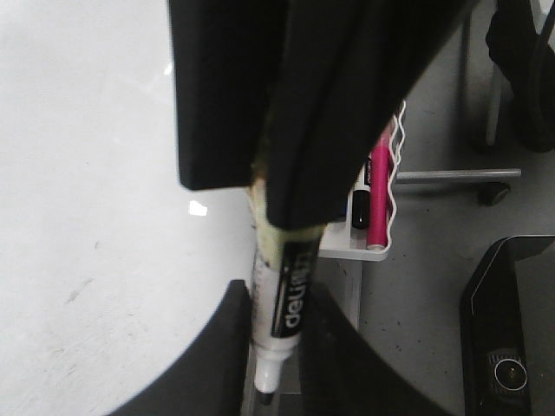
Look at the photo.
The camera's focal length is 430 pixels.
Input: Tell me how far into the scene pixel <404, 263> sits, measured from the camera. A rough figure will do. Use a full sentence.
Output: Pixel <404, 263> is at a depth of 1045 millimetres.
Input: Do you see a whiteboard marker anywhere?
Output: yes
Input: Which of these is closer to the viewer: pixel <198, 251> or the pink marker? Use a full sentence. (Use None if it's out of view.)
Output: Of pixel <198, 251> and the pink marker, the shallower in depth is pixel <198, 251>.
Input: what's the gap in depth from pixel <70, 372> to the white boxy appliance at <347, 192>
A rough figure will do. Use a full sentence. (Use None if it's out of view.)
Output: None
